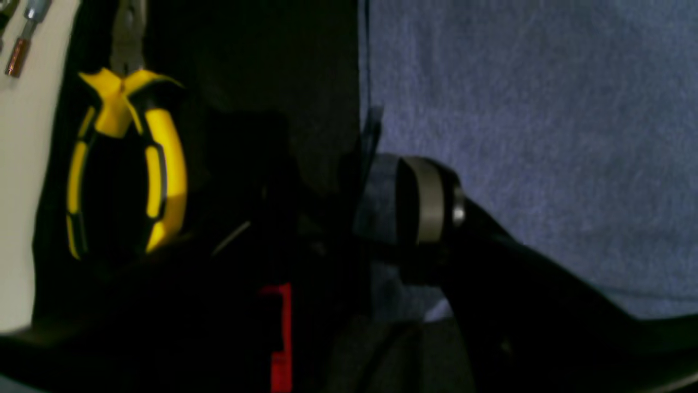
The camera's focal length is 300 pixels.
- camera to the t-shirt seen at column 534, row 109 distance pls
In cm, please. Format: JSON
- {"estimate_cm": 14}
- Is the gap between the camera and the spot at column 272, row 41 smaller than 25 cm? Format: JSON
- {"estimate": true}
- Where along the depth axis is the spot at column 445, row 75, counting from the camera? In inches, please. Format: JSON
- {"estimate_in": 6}
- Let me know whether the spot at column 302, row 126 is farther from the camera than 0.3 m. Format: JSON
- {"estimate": false}
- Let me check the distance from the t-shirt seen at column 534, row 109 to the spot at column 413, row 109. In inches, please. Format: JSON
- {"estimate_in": 2}
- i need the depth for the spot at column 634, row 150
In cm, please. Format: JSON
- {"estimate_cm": 14}
